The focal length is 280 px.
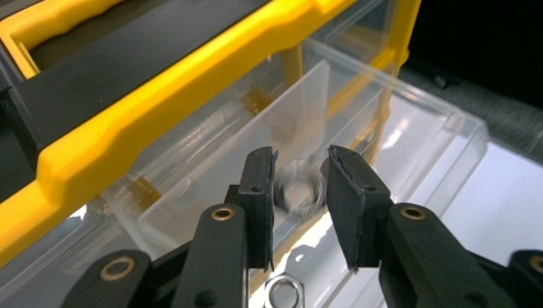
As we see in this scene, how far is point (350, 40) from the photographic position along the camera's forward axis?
0.669ft

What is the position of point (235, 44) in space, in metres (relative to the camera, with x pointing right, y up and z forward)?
(-0.016, 0.046, 0.116)

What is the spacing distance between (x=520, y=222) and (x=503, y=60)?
869mm

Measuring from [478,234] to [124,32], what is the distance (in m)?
0.43

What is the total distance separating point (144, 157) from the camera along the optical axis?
4.80 inches

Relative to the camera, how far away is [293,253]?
1.207ft

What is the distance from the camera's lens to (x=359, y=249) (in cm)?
7.8

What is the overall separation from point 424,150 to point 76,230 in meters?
0.44

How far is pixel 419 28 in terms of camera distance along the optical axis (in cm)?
106.7

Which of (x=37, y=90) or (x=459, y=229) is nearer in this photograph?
(x=37, y=90)

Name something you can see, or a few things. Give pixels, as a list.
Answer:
- blurred metal nut (296,190)

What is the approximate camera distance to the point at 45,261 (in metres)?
0.11

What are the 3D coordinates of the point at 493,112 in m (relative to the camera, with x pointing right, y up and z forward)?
(0.892, 0.168, 1.110)

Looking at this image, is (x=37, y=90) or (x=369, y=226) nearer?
(x=369, y=226)

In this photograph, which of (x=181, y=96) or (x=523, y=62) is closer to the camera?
(x=181, y=96)

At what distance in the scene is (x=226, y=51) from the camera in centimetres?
11.5

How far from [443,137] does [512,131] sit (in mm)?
916

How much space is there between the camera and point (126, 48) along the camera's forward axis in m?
0.12
